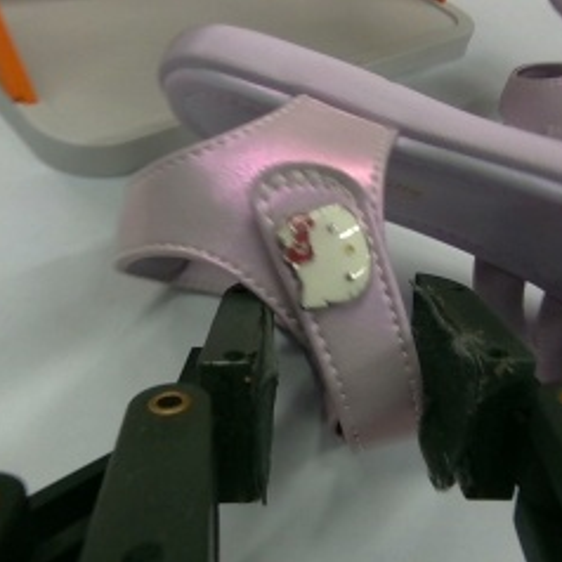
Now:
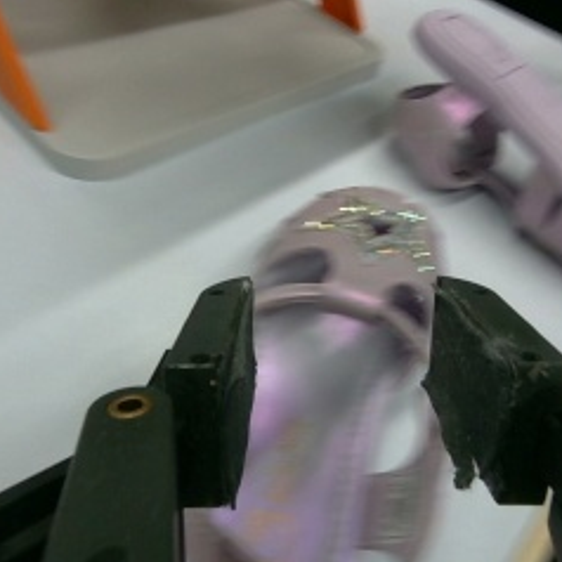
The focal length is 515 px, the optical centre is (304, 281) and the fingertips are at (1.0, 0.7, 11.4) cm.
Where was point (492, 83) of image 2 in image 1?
out of view
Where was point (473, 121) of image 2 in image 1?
out of view
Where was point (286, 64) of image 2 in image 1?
[357, 32]
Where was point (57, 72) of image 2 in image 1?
[46, 28]
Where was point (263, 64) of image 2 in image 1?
[327, 31]
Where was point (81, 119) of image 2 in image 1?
[78, 89]
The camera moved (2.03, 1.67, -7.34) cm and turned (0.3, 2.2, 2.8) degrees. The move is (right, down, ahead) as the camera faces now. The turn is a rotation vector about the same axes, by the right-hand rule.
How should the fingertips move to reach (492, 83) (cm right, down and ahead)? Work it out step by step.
In image 1: out of view, so can't triangulate
Estimated depth ≈ 24.8 cm
Right of the camera = (x - centre x) * depth / focal length = (492 - 304) * 24.8 / 515 = 9.1 cm
Down from the camera = (y - centre y) * depth / focal length = (83 - 281) * 24.8 / 515 = -9.5 cm
From the fingertips = (right, down, depth) - fingertips = (9.1, -9.5, 24.8) - (1.0, 0.7, 11.4) = (8.1, -10.2, 13.4) cm
Between the fingers? no
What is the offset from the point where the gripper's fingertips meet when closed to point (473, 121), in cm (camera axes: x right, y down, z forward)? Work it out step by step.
In image 1: out of view, so can't triangulate
Estimated depth ≈ 26.7 cm
Right of the camera = (x - centre x) * depth / focal length = (473 - 304) * 26.7 / 515 = 8.8 cm
Down from the camera = (y - centre y) * depth / focal length = (121 - 281) * 26.7 / 515 = -8.3 cm
From the fingertips = (right, down, depth) - fingertips = (8.8, -8.3, 26.7) - (1.0, 0.7, 11.4) = (7.8, -9.0, 15.3) cm
Between the fingers? no
